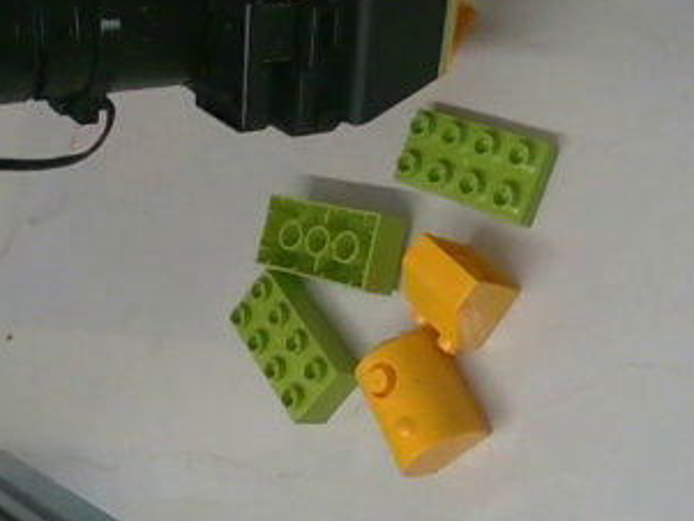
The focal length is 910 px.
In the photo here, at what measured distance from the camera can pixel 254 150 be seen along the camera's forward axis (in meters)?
0.44

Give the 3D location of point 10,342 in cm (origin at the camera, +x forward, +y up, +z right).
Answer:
(56.2, -5.1, -21.1)

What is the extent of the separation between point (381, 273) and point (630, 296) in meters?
0.10

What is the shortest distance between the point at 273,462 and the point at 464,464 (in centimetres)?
10.0

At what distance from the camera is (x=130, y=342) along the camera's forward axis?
483 millimetres

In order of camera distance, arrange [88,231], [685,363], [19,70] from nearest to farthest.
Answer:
[19,70], [685,363], [88,231]

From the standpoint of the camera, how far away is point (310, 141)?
420 millimetres

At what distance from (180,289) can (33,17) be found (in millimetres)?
227

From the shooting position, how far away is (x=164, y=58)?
283 mm

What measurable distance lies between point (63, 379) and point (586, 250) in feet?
1.06

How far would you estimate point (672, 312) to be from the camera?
303 mm

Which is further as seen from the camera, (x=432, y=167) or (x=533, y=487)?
(x=432, y=167)

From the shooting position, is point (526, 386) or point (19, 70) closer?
point (19, 70)

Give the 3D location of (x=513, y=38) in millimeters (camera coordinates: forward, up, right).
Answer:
(358, 87, 65)

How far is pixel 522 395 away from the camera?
0.33m

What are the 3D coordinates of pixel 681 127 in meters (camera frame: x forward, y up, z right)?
(0.310, 0.045, 0.113)

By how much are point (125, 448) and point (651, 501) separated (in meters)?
0.28

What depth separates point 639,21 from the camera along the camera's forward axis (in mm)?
326

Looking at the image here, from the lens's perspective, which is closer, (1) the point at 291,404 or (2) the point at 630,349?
(2) the point at 630,349

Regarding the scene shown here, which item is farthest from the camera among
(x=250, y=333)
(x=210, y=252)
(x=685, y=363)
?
(x=210, y=252)

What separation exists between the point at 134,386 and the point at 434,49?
26.0 cm

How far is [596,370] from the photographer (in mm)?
316

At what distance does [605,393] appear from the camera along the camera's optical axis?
0.31 meters
